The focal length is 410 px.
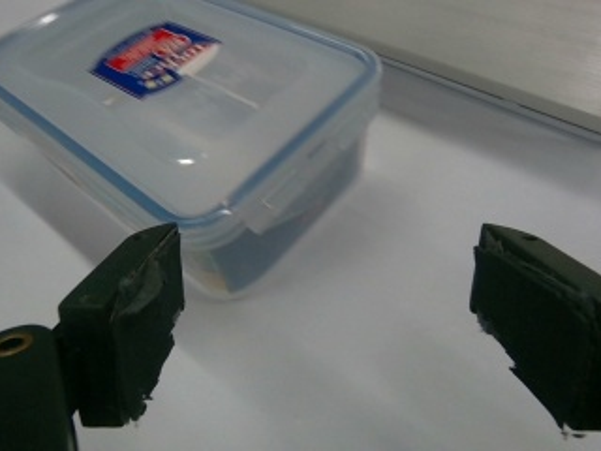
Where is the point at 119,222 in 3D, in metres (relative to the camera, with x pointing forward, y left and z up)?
(0.226, 0.101, 0.002)

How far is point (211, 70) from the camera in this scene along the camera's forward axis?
186 mm

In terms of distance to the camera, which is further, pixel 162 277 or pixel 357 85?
pixel 357 85

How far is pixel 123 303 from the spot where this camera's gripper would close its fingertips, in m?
0.058

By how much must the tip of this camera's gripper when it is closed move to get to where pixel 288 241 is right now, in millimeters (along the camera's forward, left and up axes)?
(96, 13, -2)

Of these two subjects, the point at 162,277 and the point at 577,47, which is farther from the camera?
the point at 577,47

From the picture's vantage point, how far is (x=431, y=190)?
0.731ft

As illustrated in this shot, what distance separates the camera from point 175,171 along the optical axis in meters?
0.153

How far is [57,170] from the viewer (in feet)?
0.831

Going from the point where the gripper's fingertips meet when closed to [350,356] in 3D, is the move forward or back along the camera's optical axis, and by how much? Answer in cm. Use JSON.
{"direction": "forward", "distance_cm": 6.3}

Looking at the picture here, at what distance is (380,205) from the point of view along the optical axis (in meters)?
0.219

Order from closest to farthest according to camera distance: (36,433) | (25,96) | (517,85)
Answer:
1. (36,433)
2. (25,96)
3. (517,85)

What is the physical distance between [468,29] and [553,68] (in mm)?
64

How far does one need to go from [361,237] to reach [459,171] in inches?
2.78

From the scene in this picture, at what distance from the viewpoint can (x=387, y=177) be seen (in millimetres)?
230

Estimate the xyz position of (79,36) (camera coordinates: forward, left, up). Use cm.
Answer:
(21.0, 11.6, 9.9)

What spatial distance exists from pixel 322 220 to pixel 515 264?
0.451 feet

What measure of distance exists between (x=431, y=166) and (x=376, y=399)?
0.131m

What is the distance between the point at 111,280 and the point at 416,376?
0.451 feet

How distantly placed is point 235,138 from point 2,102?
0.384 feet

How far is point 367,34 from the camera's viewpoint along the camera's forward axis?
291mm

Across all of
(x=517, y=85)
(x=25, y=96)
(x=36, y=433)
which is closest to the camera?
(x=36, y=433)

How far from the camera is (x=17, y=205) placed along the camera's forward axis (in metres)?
0.238

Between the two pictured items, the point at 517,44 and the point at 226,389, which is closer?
the point at 226,389

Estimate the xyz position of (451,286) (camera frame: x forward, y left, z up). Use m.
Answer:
(0.190, -0.070, -0.028)

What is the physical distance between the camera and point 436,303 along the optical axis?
18.6 centimetres

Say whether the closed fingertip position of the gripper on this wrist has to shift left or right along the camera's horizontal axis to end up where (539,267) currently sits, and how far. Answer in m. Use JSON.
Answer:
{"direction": "right", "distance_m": 0.039}
